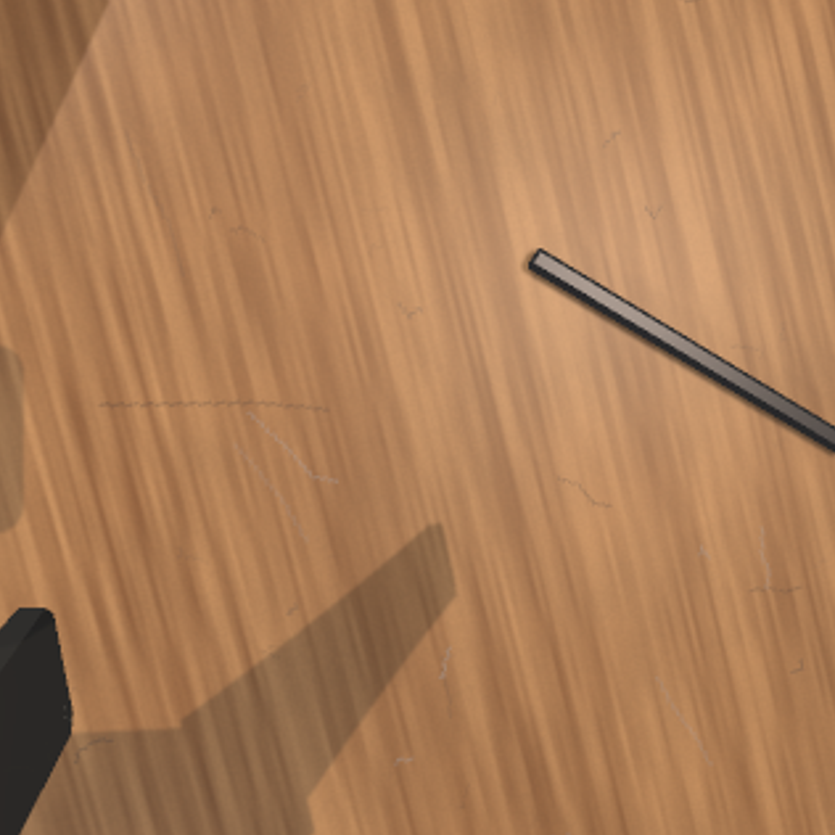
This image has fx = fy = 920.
the driver bit range from camera: 184 mm
the driver bit left/right from fingers: right: 40 mm
the surface at (373, 704) sideways correction: left: 23 mm
axial distance tip to the surface at (373, 704): 70 mm
Cam-frame fingertip up/down to face the surface at (373, 704): down
